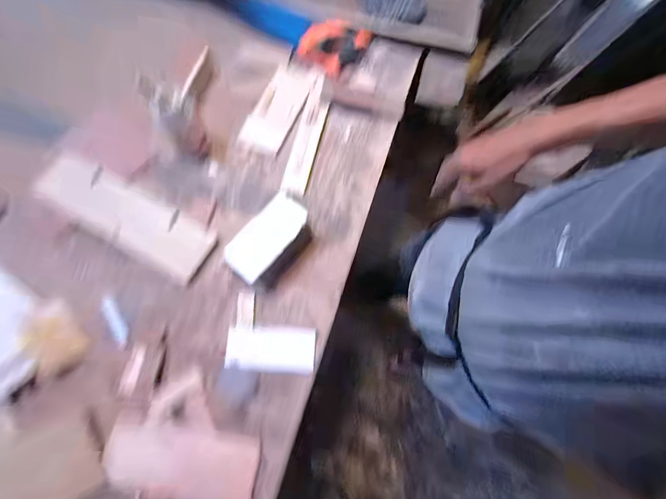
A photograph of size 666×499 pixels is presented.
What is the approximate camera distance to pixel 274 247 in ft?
1.874

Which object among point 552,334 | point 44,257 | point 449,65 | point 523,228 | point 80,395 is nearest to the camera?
point 552,334

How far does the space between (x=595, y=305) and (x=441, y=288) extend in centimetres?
27.0

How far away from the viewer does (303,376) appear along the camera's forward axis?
60.0 cm

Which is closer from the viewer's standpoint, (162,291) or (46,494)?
(46,494)

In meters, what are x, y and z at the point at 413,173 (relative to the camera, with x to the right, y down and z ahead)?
(0.196, -0.185, 0.746)

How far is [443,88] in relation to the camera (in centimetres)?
85.2

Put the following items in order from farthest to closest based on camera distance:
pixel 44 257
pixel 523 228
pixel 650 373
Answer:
pixel 44 257, pixel 523 228, pixel 650 373

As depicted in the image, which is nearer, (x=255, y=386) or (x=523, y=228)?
(x=523, y=228)

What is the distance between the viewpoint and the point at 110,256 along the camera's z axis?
669 mm

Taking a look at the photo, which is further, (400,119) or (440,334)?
(400,119)

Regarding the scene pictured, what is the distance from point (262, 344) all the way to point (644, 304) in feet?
1.722

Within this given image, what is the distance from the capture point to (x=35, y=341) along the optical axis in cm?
55.7

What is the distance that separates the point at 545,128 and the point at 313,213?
17.37 inches

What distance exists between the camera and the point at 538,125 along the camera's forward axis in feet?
1.201

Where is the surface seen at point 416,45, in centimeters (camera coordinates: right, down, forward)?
(21.3, -51.9, 78.0)

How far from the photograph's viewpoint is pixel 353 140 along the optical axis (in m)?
0.723

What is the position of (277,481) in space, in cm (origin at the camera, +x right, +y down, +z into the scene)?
(-9.0, 37.6, 49.7)

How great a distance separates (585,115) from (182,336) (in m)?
0.733

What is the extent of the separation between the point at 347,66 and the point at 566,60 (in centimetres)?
101.8

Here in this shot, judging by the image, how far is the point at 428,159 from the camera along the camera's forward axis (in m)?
0.744

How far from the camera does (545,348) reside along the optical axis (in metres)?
0.248

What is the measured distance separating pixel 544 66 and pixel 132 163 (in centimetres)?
152.1
